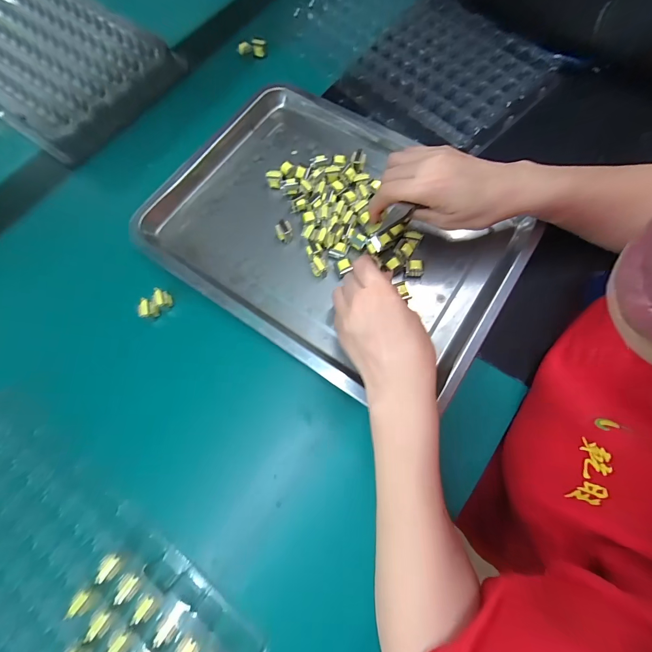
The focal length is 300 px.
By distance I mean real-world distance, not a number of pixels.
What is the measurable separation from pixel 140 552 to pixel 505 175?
45.8 cm

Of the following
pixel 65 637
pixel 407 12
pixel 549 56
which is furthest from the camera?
pixel 407 12

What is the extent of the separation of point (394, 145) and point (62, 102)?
435 millimetres

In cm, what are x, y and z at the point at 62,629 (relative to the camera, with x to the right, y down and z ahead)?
(-21.2, 24.4, 24.1)

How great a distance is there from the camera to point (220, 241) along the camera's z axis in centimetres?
35.8

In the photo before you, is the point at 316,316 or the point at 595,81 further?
the point at 595,81

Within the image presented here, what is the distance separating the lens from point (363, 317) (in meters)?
0.25

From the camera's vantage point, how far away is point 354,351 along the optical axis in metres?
0.25

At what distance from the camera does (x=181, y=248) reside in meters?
0.35

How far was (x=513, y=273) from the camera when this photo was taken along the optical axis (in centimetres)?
31.1

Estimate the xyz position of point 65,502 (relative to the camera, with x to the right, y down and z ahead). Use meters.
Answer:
(-0.240, 0.162, 0.276)

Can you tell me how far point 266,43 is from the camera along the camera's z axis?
42.5 centimetres

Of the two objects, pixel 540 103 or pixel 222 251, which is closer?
pixel 222 251

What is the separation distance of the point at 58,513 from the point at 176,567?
0.396 feet

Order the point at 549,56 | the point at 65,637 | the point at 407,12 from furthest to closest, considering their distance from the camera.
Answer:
1. the point at 407,12
2. the point at 549,56
3. the point at 65,637

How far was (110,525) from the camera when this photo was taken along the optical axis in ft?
0.87

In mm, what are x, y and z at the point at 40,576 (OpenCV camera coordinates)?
(-243, 213, 256)

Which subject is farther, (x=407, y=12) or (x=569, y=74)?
(x=407, y=12)

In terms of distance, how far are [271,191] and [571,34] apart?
441 millimetres

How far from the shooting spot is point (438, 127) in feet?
1.19

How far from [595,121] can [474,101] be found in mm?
172

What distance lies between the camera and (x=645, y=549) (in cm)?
13.1

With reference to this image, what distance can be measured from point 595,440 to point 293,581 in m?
0.29
